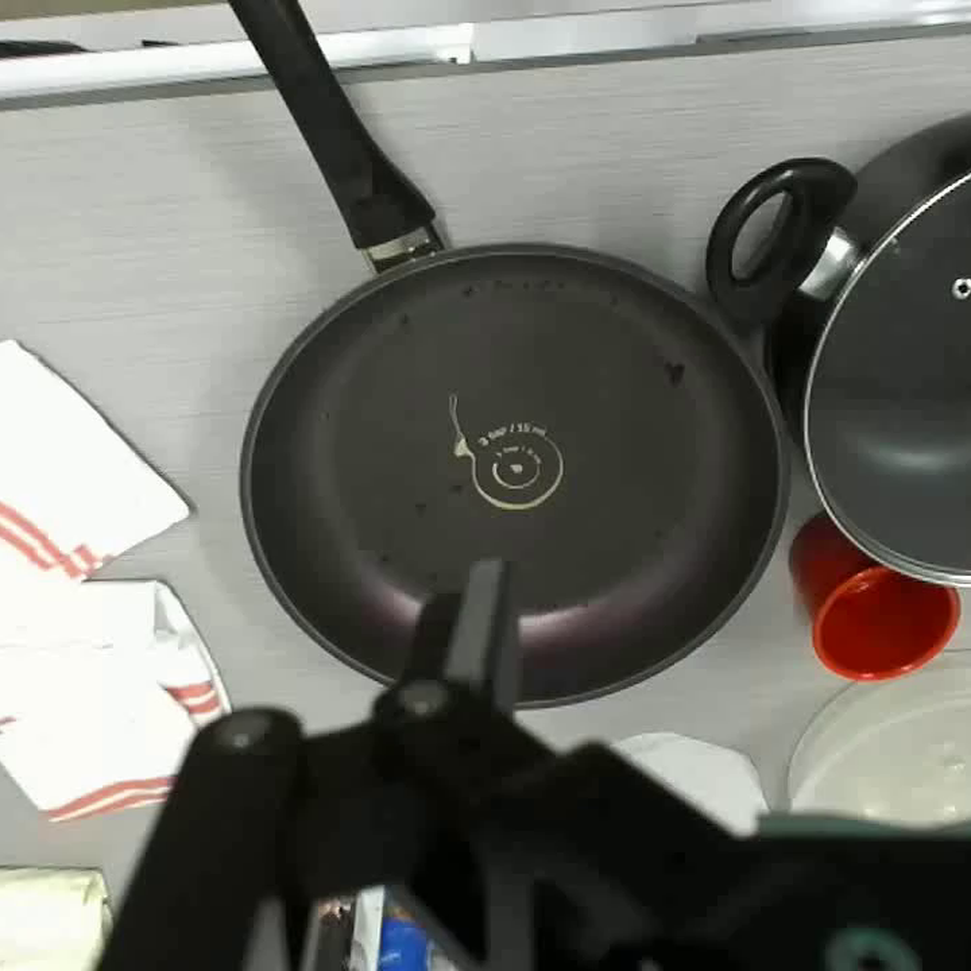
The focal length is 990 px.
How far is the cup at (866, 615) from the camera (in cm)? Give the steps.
Real span ≈ 10.6 cm
Opposite edges: (792, 572), (935, 655)
Span in pixels = √((935 - 792)² + (655 - 572)²) = 165 px
Distance = focal length · real span / span in pixels = 990 · 10.6 / 165 = 63.6 cm
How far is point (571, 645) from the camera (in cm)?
68.0
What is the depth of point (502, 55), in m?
0.51
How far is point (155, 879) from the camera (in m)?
0.09
